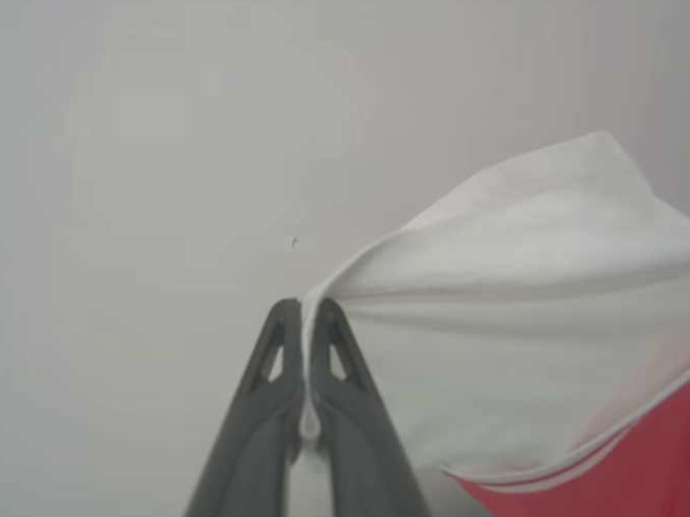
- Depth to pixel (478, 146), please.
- 37.4 centimetres.
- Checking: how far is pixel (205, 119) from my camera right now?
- Depth: 37.0 centimetres.
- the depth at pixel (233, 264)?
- Close to 41.8 centimetres.
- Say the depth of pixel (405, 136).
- It's 37.3 centimetres away.
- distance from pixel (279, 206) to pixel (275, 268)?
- Roughly 5.4 centimetres in a straight line.
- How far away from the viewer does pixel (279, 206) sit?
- 40.2 centimetres, roughly.
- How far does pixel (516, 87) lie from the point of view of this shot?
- It's about 35.7 centimetres away.
